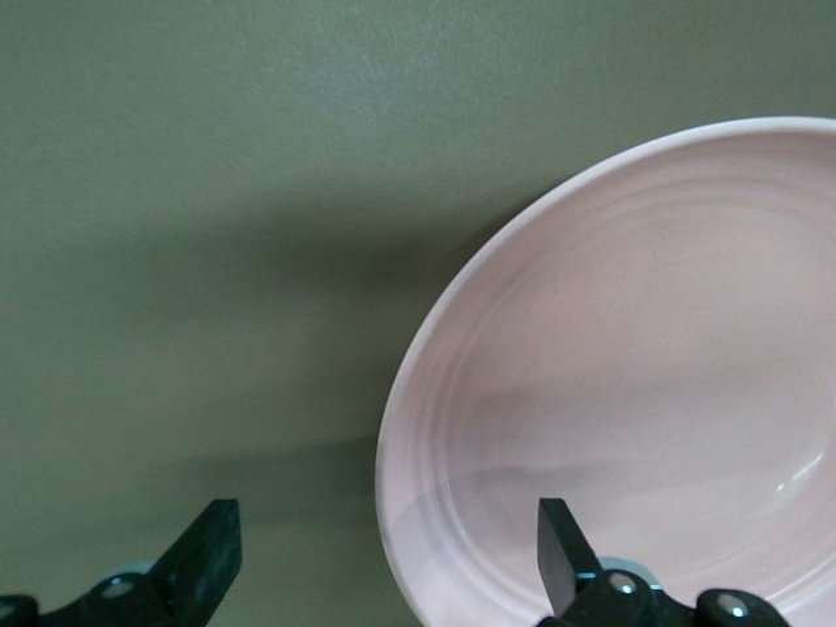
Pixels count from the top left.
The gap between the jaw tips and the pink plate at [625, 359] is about 8.9 cm.
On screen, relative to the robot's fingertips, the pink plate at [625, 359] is higher.
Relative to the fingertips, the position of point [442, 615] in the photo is lower.
